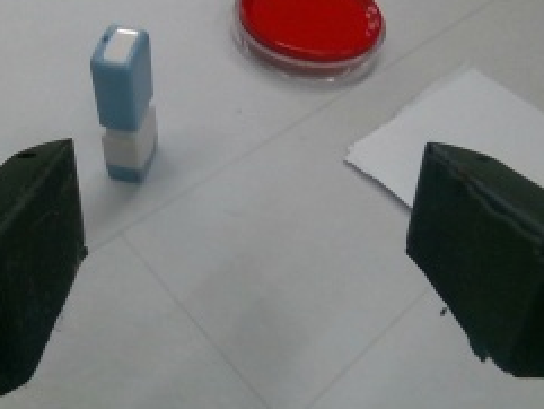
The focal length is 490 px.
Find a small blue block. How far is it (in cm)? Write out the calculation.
Location: (123, 53)
Opposite edges: (121, 28), (121, 129)
Size in the image = 129 - 28 = 101 px
Real size ≈ 3.5 cm
Distance from the camera = focal length × real size / size in the image = 490 × 3.5 / 101 = 17.0 cm
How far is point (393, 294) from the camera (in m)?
0.179
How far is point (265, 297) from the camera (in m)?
0.176
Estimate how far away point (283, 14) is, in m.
0.253
